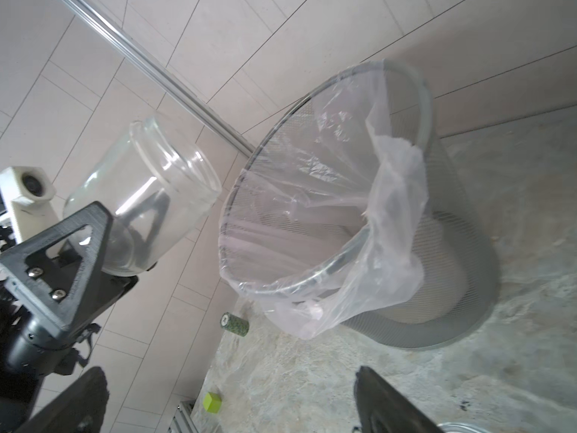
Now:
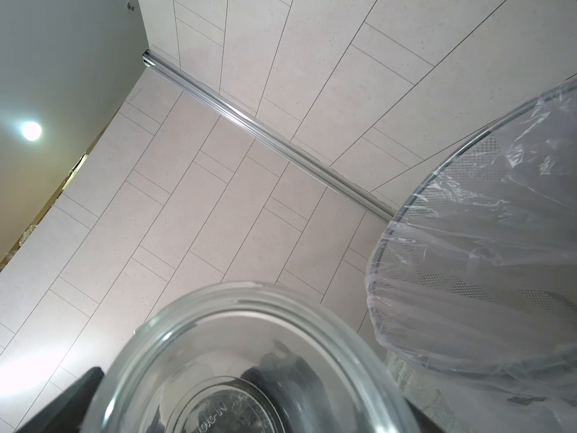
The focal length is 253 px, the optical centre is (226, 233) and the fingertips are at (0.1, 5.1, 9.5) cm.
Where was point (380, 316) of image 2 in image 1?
[225, 253]
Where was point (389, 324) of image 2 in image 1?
[230, 259]
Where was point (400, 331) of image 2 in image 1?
[237, 264]
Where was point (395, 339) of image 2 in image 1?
[231, 271]
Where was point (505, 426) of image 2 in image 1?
[288, 318]
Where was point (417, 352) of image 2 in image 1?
[240, 281]
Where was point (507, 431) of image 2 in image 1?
[288, 322]
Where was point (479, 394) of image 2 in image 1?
[279, 303]
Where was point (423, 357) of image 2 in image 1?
[248, 284]
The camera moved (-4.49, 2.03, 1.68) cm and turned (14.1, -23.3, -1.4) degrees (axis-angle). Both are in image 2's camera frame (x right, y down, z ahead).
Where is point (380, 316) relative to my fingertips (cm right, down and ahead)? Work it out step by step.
In image 1: (225, 253)
Lens distortion: small
Without the rotation = (225, 253) rotated by (-14.1, 23.3, 1.4) degrees = (336, 325)
Parallax in x = 336 − 380 = -44 px
Pixels from centre = 336 − 226 = 110 px
Depth = (focal length × move right − pixels from centre × move ahead) / parallax = (253 × (-4.49) − 110 × 1.68) / (-44) = (-1135.97 − 184.8) / (-44) = -1320.77 / (-44) = 30.0 cm
Right of the camera ≈ 18.3 cm
Down from the camera ≈ 9.2 cm
Offset = (right, down, depth) − fingertips = (18.3, 9.2, 30.0) − (0.1, 5.1, 9.5) = (18.2, 4.1, 20.5) cm
Would the fingertips close on that exact spot? no
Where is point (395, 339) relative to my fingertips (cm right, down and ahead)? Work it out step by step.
In image 1: (231, 271)
Lens distortion: small
Without the rotation = (231, 271) rotated by (-14.1, 23.3, 1.4) degrees = (344, 349)
Parallax in x = 344 − 395 = -51 px
Pixels from centre = 344 − 226 = 118 px
Depth = (focal length × move right − pixels from centre × move ahead) / parallax = (253 × (-4.49) − 118 × 1.68) / (-51) = (-1135.97 − 198.24) / (-51) = -1334.21 / (-51) = 26.2 cm
Right of the camera ≈ 17.5 cm
Down from the camera ≈ 10.3 cm
Offset = (right, down, depth) − fingertips = (17.5, 10.3, 26.2) − (0.1, 5.1, 9.5) = (17.4, 5.2, 16.7) cm
Would the fingertips close on that exact spot? no
